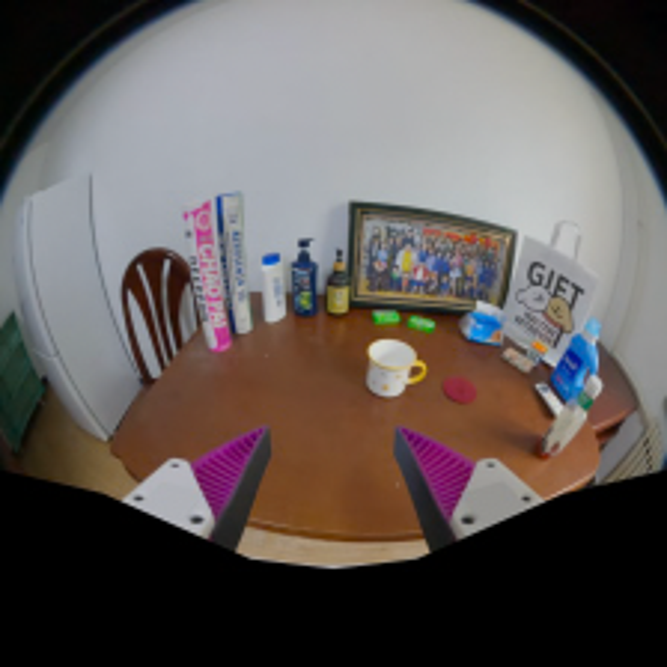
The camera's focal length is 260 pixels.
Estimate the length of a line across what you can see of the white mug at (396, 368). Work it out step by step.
Physical size ~ 11.7 cm
Opposite edges: (396, 340), (396, 394)
Size in the image = 394 - 340 = 54 px
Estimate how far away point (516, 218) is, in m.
0.735
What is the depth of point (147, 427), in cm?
40.8
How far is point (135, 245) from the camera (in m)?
0.818
